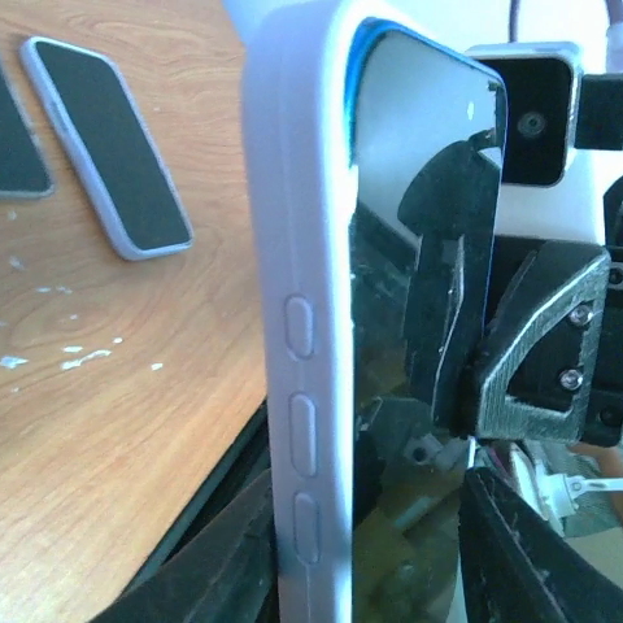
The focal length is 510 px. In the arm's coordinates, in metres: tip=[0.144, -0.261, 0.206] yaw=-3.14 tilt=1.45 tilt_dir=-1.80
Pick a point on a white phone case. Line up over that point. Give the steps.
White phone case: pixel (66, 130)
Spot straight below the gripper: left of the picture
Error right in the picture ≈ -0.070 m (measured in the arm's xy plane; from this camera angle, the point appears right of the landing spot)
Error up in the picture ≈ 0.262 m
Picture right, in the arm's axes = (cos(yaw), sin(yaw)) = (cos(-3.14), sin(-3.14)) = (-1.000, -0.002)
Picture up, in the arm's axes = (-sin(yaw), cos(yaw)) = (0.002, -1.000)
Move = error right × picture right + error up × picture up = -0.070 × (-1.000, -0.002) + 0.262 × (0.002, -1.000) = (0.071, -0.262) m
Goal = tip + move = (0.144, -0.261) + (0.071, -0.262) = (0.215, -0.523) m
Length of the move = √(0.071² + (-0.262)²) = 0.271 m
Already lined up (within 0.02 m)? 0.271 ≥ 0.02, so no
